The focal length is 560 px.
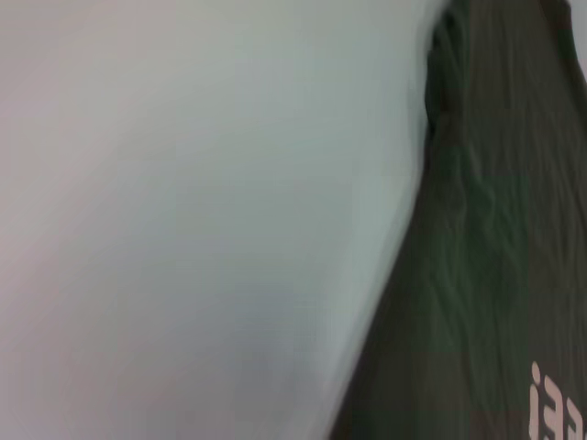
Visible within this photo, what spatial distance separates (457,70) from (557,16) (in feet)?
1.17

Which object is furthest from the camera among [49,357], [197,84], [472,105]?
[472,105]

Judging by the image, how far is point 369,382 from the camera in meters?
0.21

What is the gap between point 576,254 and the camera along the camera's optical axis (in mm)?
486

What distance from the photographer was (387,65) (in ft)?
0.96

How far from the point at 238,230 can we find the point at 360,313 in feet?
0.23

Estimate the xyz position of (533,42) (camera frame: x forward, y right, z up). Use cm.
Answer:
(53.2, 23.2, 17.1)

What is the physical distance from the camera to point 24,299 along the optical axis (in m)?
0.12

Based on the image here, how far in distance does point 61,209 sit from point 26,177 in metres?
0.01

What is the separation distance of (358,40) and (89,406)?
8.38 inches

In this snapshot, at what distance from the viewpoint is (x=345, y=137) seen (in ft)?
0.81

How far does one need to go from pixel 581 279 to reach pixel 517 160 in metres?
0.14

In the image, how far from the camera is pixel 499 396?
300 mm

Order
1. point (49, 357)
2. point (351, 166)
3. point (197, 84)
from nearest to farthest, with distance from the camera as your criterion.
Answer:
1. point (49, 357)
2. point (197, 84)
3. point (351, 166)

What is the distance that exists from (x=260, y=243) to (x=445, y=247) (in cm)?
12.5

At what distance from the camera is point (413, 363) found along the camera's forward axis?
0.24 m

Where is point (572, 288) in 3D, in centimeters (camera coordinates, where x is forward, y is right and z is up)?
(45.2, 22.8, -5.2)

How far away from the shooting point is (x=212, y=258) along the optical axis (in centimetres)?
16.8

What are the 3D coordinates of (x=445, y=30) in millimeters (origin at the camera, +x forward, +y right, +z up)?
(350, 98, 120)

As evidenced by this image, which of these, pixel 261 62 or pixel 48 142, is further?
pixel 261 62

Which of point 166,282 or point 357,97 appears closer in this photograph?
point 166,282

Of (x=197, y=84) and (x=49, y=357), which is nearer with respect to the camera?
(x=49, y=357)

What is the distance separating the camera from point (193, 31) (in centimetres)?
18.5
